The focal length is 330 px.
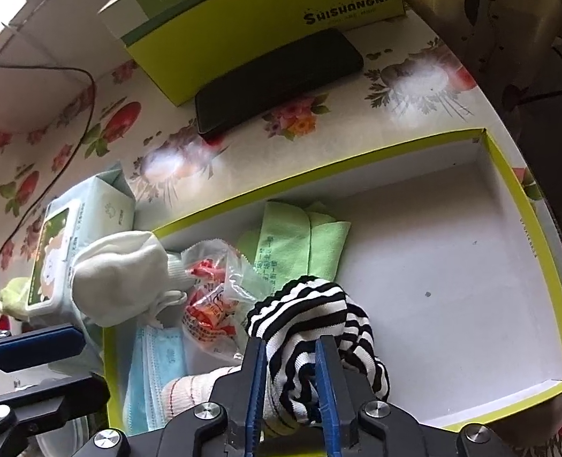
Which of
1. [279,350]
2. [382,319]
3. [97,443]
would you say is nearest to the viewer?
[97,443]

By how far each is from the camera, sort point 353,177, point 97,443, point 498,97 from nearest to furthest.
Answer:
point 97,443, point 353,177, point 498,97

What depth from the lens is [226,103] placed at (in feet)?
0.968

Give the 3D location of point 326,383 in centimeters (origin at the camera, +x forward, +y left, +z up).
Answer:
(8.9, -1.3, -4.6)

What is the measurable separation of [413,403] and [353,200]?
12.9cm

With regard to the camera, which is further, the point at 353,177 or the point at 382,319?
the point at 353,177

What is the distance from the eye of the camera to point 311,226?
0.664 ft

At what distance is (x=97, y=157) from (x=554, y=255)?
1.546 ft

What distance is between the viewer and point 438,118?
0.218m

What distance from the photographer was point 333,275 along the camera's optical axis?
18.8 centimetres

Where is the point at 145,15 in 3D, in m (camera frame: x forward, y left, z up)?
(0.239, 0.124, 0.199)

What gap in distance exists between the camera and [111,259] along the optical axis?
0.178 m

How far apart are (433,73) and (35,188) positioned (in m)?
0.578

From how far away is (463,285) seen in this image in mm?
164

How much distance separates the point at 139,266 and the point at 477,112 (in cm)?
25.7

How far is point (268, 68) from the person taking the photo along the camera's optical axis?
296 mm

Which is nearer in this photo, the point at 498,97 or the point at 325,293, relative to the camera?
the point at 325,293

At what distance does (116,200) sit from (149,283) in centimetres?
11.3

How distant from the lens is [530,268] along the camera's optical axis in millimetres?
142

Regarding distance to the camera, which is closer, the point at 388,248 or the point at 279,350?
the point at 279,350

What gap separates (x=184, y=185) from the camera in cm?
28.3

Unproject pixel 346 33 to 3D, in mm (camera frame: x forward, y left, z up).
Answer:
(297, -66, 206)

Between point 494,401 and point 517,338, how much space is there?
0.037 meters
